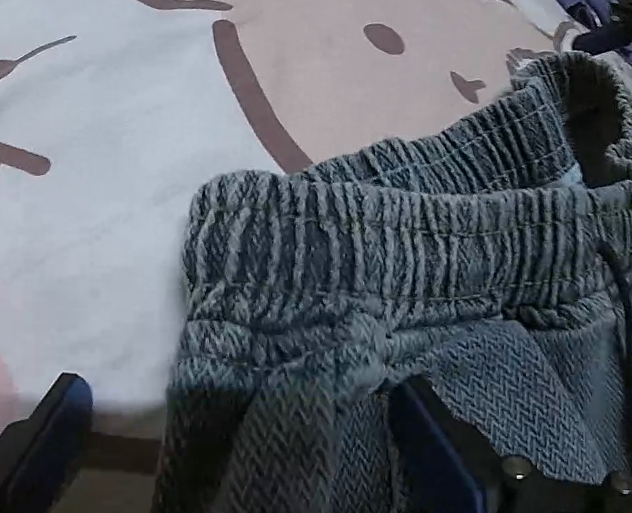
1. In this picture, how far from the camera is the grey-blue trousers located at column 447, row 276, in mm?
That's 119 mm.
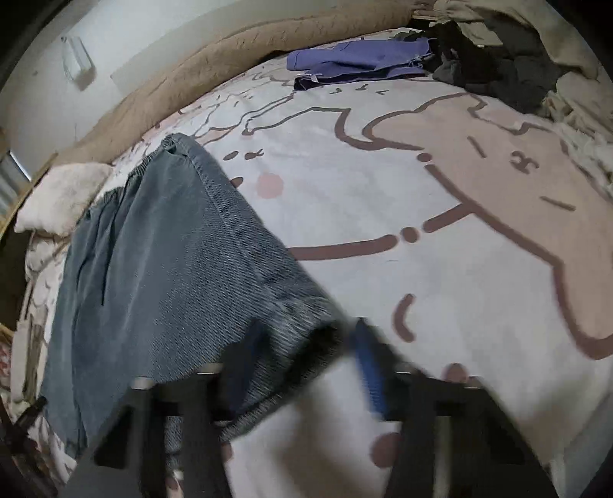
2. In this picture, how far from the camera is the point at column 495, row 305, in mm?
That's 96 mm.
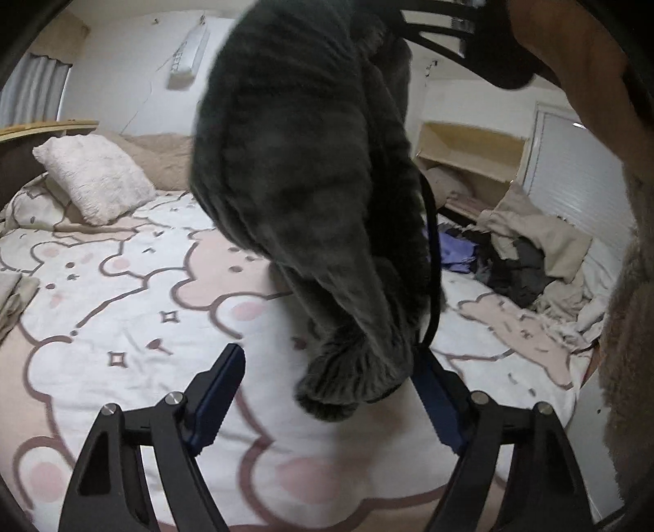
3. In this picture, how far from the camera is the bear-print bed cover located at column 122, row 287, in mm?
That's 299 mm.
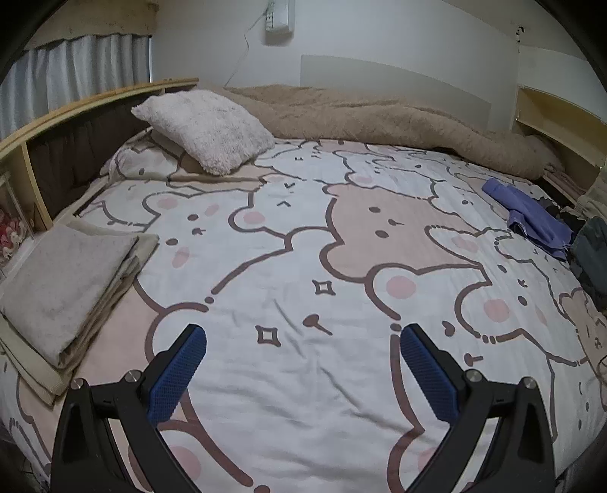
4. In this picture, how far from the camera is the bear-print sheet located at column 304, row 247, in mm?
That's 358 mm.
